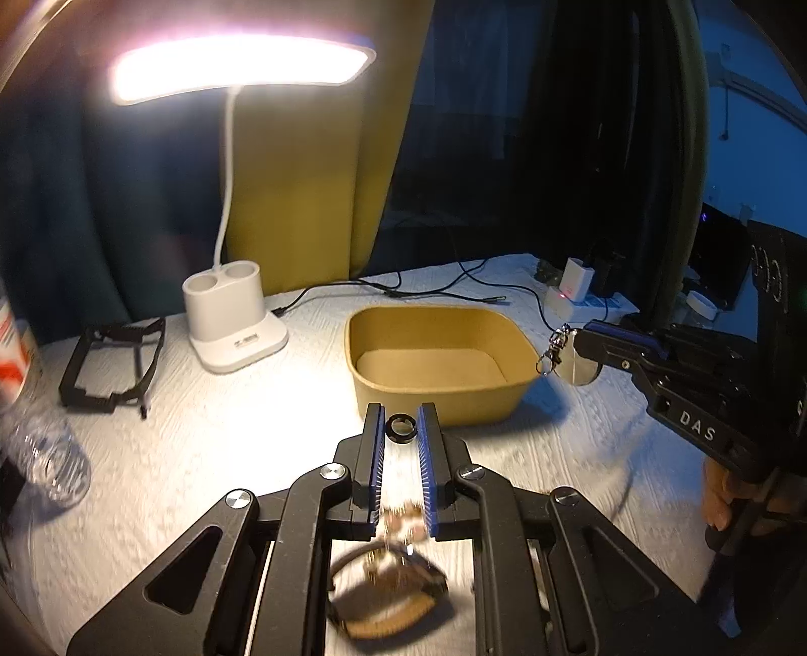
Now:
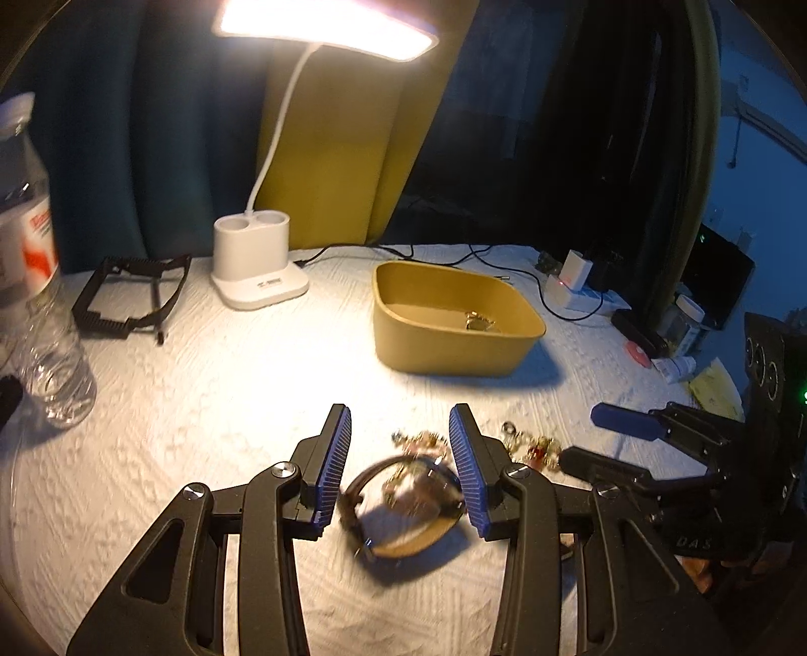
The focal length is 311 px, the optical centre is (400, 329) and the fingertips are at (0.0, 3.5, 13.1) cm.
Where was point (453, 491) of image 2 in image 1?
[428, 577]
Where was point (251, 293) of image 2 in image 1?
[228, 354]
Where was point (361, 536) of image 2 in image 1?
[335, 622]
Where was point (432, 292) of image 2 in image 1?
[417, 333]
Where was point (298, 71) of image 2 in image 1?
[230, 117]
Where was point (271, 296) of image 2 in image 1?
[247, 356]
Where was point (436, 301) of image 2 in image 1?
[422, 341]
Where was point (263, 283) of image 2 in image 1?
[240, 342]
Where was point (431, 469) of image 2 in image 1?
[405, 558]
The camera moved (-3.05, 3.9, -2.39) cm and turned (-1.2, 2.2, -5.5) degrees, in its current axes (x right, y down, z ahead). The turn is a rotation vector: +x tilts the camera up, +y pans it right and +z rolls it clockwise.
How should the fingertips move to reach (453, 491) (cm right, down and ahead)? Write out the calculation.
Same point in image 1: (428, 577)
Lens distortion: too large to triangulate
Estimated depth ≈ 15.1 cm
Right of the camera ≈ 2.9 cm
Down from the camera ≈ 8.8 cm
From the fingertips = (right, down, depth) - fingertips = (2.9, 8.8, 15.1) - (0.0, 3.5, 13.1) = (2.9, 5.3, 2.0) cm
Is that point where the fingertips would close? no
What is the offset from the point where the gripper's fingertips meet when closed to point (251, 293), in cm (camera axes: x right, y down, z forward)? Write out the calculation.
Same point in image 1: (228, 354)
Lens distortion: too large to triangulate
Estimated depth ≈ 29.3 cm
Right of the camera ≈ -15.3 cm
Down from the camera ≈ -3.8 cm
From the fingertips = (right, down, depth) - fingertips = (-15.3, -3.8, 29.3) - (0.0, 3.5, 13.1) = (-15.3, -7.3, 16.2) cm
Is that point where the fingertips would close? no
